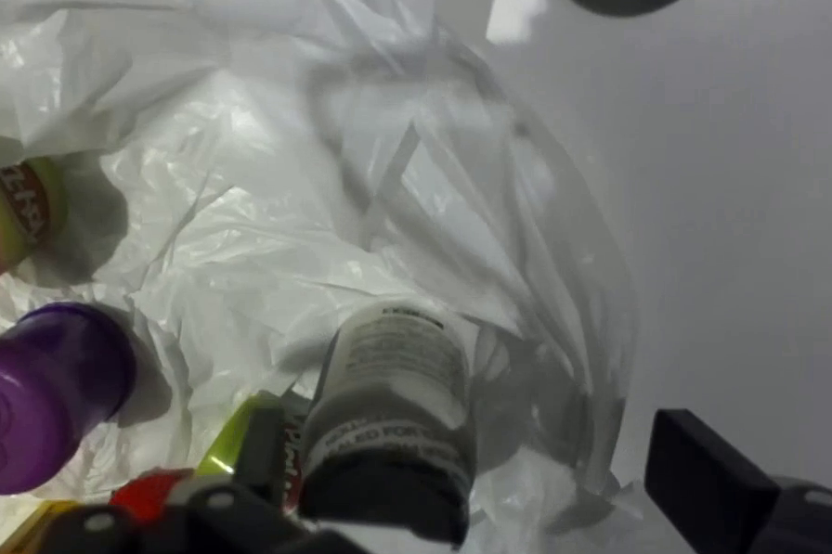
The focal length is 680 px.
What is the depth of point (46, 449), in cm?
19.0
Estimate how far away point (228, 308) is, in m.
0.227
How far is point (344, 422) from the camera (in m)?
0.159
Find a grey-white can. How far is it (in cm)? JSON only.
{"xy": [393, 380], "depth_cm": 16.9}
